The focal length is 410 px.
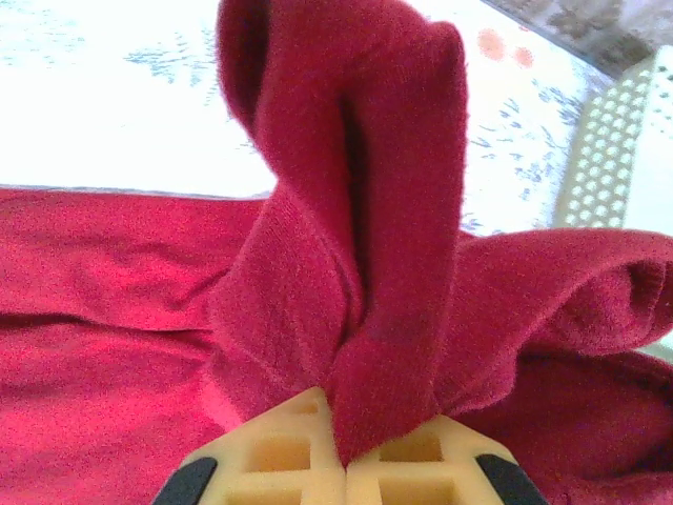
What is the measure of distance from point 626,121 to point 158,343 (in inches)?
16.05

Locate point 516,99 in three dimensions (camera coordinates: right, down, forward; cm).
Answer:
(17.3, -14.9, 39.9)

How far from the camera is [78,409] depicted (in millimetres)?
235

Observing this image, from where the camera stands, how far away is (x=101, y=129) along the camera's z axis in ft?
0.89

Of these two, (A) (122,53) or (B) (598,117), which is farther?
(B) (598,117)

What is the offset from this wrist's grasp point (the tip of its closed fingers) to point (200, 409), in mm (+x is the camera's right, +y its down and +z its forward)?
(-89, 64, 165)

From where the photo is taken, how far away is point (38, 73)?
0.858 feet

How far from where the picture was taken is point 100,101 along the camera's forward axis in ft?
0.89

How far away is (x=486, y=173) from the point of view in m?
0.38

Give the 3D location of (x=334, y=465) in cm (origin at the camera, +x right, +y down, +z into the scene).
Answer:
(-0.1, 3.2, 6.2)

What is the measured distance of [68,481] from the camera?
234 millimetres

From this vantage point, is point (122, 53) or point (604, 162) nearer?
point (122, 53)

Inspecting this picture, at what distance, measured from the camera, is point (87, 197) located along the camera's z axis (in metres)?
0.26

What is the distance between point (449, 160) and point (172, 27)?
0.980ft

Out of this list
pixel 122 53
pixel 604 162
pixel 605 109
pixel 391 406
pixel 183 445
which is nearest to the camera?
pixel 391 406

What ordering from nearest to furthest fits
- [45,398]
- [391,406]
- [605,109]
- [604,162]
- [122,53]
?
[391,406] < [45,398] < [122,53] < [604,162] < [605,109]

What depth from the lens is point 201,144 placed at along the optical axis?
0.29m

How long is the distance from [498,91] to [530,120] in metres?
0.04

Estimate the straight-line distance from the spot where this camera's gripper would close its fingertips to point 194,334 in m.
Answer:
0.20

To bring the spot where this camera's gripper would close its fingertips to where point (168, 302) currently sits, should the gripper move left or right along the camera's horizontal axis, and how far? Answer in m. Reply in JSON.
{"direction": "left", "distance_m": 0.108}

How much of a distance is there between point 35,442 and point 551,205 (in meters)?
0.44

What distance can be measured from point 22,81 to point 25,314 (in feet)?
0.48

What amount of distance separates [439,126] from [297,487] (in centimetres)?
6.3

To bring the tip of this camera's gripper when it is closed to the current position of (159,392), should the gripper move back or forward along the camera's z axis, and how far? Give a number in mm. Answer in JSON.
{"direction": "forward", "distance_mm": 157}

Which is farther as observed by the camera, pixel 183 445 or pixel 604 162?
pixel 604 162

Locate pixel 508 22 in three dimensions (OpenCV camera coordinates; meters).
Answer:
(0.170, -0.231, 0.408)

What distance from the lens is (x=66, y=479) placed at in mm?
234
